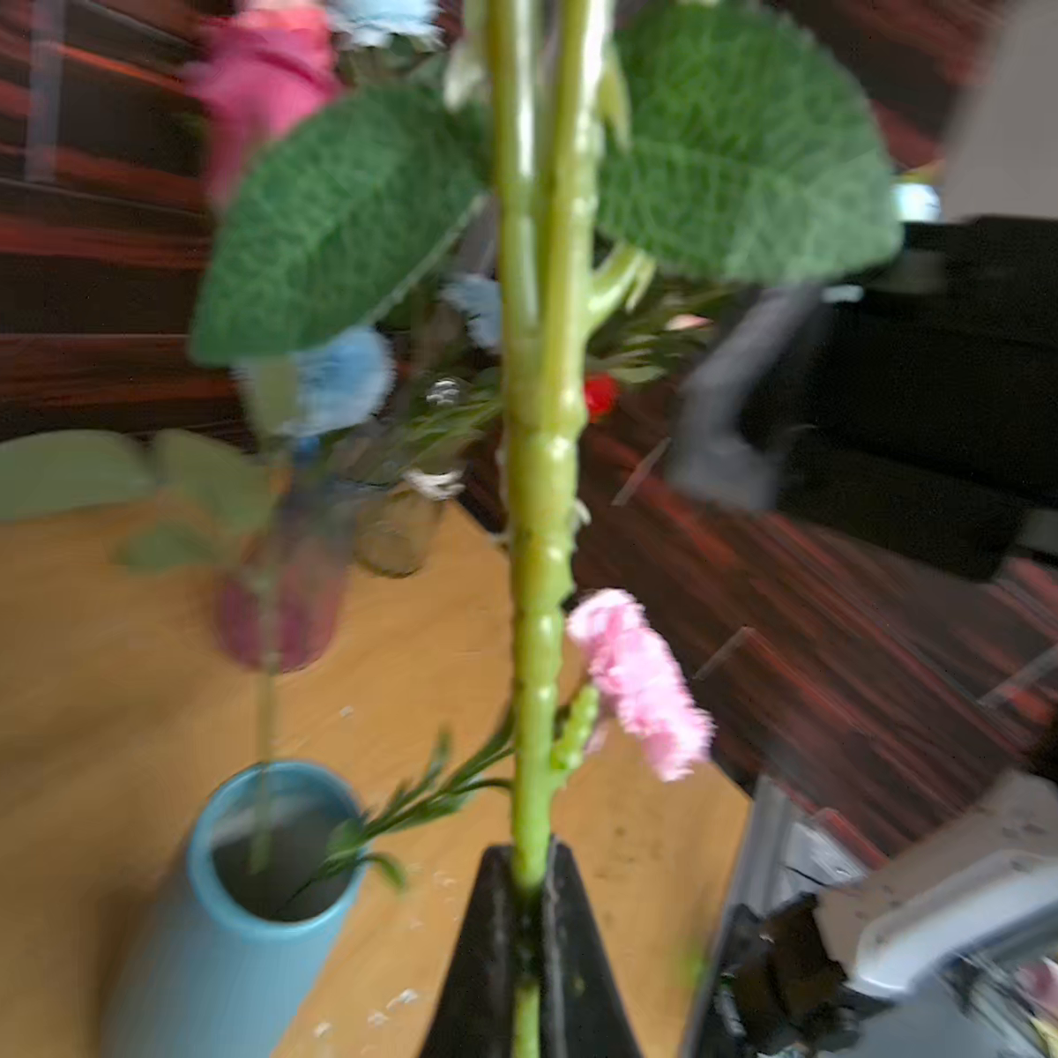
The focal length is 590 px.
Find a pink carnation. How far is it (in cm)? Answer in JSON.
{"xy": [632, 666], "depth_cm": 21.0}
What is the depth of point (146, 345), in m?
0.54
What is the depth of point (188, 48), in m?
0.41
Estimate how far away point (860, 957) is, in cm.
42.4
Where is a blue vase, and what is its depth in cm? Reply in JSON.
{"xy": [227, 957], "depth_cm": 23.0}
